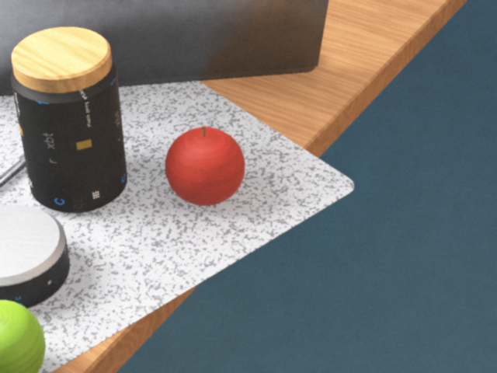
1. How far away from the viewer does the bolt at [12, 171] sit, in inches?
32.7
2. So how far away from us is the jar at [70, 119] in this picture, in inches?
29.1
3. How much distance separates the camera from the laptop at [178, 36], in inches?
35.1
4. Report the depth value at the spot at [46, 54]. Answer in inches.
29.2
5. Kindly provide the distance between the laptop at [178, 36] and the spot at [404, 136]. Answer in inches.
46.6
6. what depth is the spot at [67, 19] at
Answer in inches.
33.6
